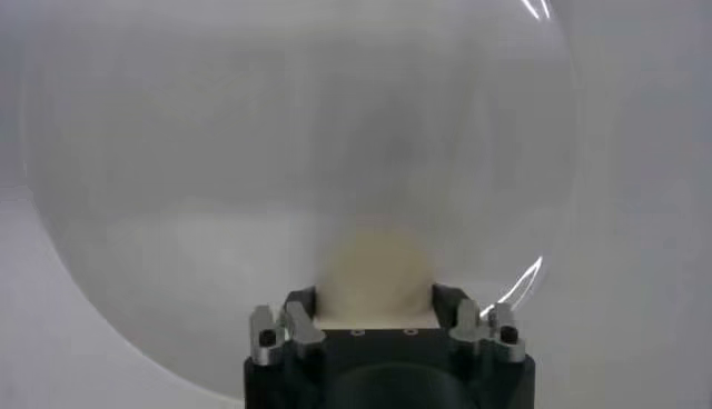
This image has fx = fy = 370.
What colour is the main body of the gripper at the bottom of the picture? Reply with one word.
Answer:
Black
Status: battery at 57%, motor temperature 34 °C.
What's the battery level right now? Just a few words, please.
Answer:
57%
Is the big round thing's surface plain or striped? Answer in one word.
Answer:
Plain
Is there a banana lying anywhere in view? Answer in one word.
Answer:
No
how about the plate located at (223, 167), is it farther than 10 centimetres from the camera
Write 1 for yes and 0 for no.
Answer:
1
